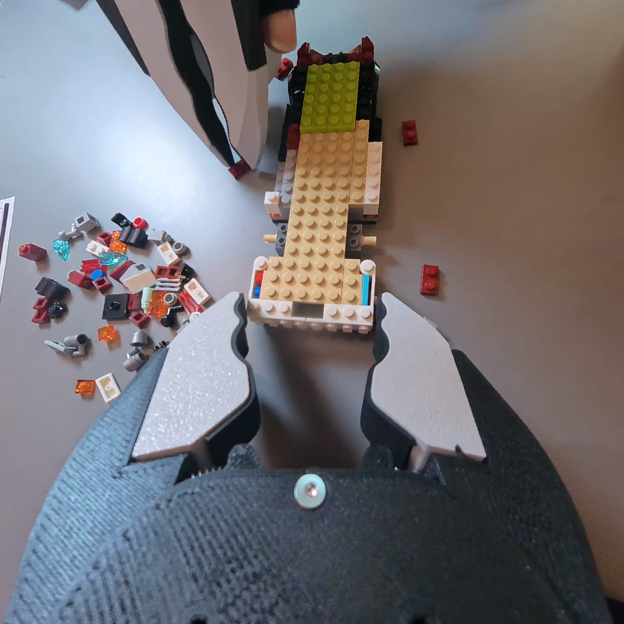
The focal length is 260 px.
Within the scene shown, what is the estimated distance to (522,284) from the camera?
138 mm

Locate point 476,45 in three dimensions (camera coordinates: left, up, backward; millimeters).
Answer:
(-113, 183, -179)

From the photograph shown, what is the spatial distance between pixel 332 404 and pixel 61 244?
0.215 m

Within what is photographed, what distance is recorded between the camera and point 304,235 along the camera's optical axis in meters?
0.139

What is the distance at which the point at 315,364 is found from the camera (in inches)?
5.63

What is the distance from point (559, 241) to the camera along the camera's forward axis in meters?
0.140

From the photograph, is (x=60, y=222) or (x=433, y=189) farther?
(x=60, y=222)

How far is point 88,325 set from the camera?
168 mm

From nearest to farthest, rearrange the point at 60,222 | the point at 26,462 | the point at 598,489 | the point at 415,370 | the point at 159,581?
the point at 159,581
the point at 415,370
the point at 598,489
the point at 26,462
the point at 60,222

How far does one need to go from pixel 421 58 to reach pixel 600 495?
269 millimetres

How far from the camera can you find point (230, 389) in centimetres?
7.5

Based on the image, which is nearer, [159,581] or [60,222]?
[159,581]

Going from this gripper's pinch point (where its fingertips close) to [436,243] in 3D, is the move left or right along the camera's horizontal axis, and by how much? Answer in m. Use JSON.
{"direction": "right", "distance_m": 0.072}

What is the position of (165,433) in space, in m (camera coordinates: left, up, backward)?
(0.035, -0.029, -0.063)

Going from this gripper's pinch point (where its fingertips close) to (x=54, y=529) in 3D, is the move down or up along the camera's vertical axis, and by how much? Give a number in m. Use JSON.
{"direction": "down", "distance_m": 0.048}

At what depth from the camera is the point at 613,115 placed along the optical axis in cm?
15.3

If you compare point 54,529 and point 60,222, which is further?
point 60,222

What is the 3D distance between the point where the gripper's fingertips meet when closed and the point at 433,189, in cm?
9.9

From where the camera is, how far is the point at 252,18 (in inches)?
4.31

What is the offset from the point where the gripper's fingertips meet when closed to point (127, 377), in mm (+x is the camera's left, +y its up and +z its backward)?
(110, -48, -12)

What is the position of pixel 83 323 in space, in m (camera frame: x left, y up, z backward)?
(0.148, -0.007, -0.169)

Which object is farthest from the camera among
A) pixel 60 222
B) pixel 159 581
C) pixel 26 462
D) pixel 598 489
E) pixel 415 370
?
pixel 60 222

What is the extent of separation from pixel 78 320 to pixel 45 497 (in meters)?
0.100

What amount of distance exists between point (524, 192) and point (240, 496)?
197 millimetres

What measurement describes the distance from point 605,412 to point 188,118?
0.865ft

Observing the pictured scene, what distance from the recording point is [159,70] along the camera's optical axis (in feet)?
0.456

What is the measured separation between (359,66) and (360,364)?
178 millimetres
